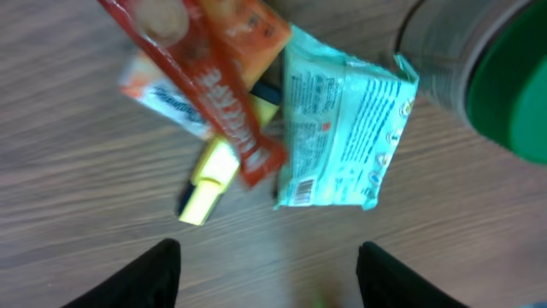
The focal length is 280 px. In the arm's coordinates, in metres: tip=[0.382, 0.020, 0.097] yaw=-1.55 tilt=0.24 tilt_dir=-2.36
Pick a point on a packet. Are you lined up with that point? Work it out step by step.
Packet: at (348, 101)
Where the gripper would land: (251, 152)
Gap right in the picture: about 0.053 m
Gap up in the picture: about 0.022 m
Picture right, in the arm's axes = (cos(yaw), sin(yaw)) = (cos(-1.55), sin(-1.55)) = (0.021, -1.000)
Picture up, in the arm's axes = (-sin(yaw), cos(yaw)) = (1.000, 0.021)
Move = gap right * picture right + gap up * picture up = 0.053 * (0.021, -1.000) + 0.022 * (1.000, 0.021) = (0.023, -0.053) m
Target = tip + move = (0.382, 0.020) + (0.023, -0.053) = (0.405, -0.033) m
Distance to move = sqrt(0.023^2 + (-0.053)^2) = 0.058 m
Lined up (within 0.02 m)? 0.058 >= 0.02, so no
